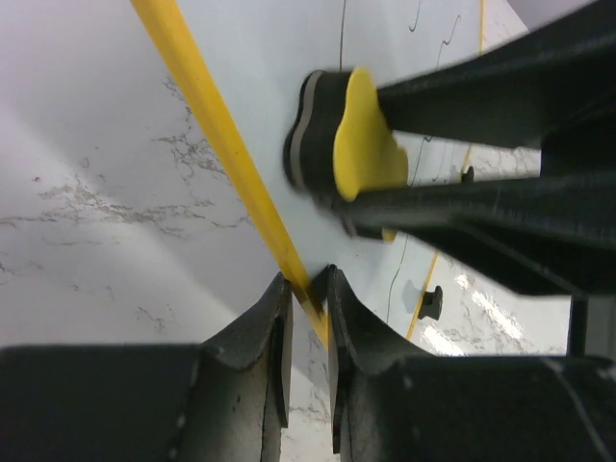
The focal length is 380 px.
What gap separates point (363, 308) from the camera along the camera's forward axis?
102 mm

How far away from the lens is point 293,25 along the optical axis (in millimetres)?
104

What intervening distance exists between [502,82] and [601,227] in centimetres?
5.0

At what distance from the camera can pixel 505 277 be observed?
0.130 metres

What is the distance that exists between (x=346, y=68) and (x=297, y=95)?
0.104 ft

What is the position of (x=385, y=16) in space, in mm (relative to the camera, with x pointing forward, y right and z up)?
(156, 30, 90)

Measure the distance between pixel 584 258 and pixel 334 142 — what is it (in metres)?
0.082

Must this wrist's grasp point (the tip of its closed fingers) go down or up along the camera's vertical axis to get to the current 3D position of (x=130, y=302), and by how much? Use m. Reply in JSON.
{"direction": "down", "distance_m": 0.020}

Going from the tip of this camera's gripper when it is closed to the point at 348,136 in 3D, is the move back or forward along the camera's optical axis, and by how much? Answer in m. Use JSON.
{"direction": "back", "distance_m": 0.042}

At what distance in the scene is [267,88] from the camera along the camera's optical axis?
98 mm

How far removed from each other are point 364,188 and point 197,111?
58 millimetres

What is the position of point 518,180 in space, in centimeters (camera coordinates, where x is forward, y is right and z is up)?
(9.4, 5.1, 1.3)

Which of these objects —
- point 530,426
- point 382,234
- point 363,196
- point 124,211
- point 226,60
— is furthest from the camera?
point 124,211

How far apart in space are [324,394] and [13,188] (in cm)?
21.5

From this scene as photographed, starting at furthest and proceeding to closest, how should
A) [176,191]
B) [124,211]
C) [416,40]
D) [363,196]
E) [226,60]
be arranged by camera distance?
[176,191] > [124,211] > [416,40] > [363,196] > [226,60]

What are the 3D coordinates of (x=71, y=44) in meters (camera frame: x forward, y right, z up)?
(0.228, -0.148, 0.115)

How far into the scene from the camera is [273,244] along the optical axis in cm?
11.3

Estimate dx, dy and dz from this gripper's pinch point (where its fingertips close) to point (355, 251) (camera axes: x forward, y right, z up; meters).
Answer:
(0.015, 0.020, 0.010)

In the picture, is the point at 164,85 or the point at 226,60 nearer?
the point at 226,60

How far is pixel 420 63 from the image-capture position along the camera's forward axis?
0.203 metres

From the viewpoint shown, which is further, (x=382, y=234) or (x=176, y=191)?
(x=176, y=191)

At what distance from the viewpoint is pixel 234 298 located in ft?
0.777

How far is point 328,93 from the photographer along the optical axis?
108 millimetres

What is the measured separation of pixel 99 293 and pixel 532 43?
0.704ft

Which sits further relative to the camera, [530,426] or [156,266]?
[156,266]

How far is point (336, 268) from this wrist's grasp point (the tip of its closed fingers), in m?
0.012

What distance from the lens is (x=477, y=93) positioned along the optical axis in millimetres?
114
